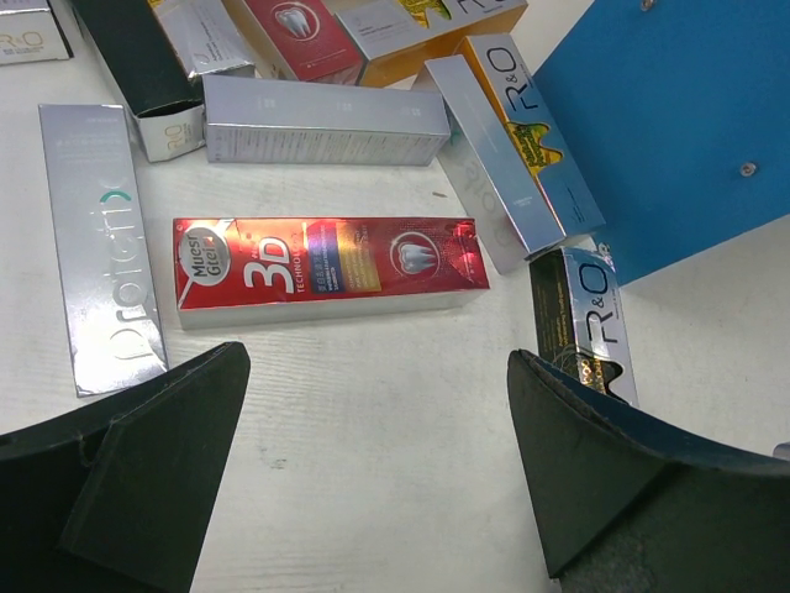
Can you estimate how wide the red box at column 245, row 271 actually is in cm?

6 centimeters.

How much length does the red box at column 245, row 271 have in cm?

19 centimeters.

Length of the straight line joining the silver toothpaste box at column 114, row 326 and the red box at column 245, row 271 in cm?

7 centimeters.

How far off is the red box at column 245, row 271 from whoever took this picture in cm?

28 centimeters.

